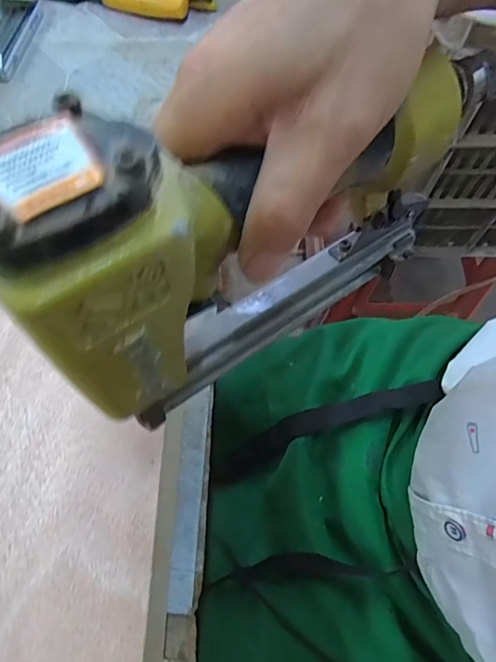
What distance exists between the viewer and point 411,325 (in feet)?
1.484

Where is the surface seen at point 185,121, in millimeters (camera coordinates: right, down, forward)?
(-20, -64, 141)

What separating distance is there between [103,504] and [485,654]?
8.65 inches

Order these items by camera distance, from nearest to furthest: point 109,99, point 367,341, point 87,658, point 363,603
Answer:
point 87,658 < point 363,603 < point 367,341 < point 109,99

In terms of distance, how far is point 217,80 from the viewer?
0.444 feet

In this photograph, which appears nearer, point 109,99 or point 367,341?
point 367,341

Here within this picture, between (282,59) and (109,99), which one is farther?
(109,99)

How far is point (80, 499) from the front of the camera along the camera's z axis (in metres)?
0.240

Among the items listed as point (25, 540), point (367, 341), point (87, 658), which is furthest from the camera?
point (367, 341)

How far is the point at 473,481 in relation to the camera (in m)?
0.235

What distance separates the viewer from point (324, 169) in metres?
0.147

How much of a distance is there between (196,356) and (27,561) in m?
0.151

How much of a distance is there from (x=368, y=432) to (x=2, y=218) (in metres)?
0.332

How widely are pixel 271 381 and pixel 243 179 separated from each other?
12.14 inches

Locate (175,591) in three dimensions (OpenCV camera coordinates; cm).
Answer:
(-5.4, 19.3, 29.7)

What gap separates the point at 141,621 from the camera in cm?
21.2

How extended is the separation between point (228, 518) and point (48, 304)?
386 mm

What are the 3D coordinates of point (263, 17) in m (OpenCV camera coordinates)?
(0.003, -0.088, 0.135)

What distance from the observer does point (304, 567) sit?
343mm

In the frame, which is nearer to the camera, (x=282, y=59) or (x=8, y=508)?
(x=282, y=59)

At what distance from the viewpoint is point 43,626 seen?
0.209 m

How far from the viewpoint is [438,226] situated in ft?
2.070

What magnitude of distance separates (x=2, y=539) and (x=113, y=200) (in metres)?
0.223
